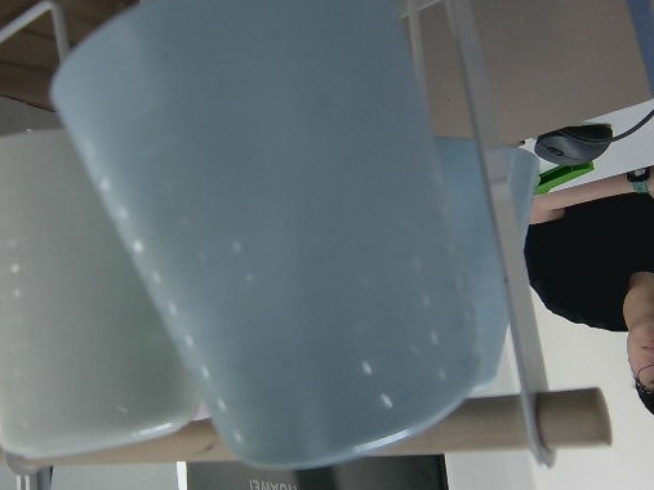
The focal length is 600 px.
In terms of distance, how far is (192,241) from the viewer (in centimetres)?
11.0

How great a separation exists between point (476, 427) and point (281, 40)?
103 millimetres

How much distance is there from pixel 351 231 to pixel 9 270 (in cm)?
8.6

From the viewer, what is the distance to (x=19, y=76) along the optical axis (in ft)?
0.893

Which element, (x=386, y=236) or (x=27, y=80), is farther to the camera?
(x=27, y=80)

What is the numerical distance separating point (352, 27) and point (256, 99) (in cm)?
2.4

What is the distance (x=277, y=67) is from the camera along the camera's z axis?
4.06 inches

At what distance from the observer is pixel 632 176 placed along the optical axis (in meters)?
1.105

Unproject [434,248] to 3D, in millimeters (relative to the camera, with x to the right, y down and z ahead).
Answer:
(21, 1, 121)

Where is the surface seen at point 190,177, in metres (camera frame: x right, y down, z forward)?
(-0.025, -0.012, 0.106)

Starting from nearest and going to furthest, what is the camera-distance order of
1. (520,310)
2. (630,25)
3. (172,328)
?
(172,328)
(520,310)
(630,25)

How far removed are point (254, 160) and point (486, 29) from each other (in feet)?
0.763

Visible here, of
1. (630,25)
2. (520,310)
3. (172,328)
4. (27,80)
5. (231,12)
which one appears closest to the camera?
(231,12)

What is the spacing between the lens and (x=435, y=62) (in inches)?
12.77

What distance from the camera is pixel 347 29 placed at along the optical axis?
10.9 cm

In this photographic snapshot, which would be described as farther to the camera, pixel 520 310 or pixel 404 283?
pixel 520 310

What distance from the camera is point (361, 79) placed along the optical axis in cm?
11.1

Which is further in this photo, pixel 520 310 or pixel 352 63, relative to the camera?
pixel 520 310

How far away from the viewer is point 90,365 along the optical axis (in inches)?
5.62

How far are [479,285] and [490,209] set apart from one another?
0.054 meters

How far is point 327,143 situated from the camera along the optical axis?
10.6cm

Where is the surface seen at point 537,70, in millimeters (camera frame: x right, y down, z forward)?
(123, -103, 353)

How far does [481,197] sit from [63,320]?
0.424 ft
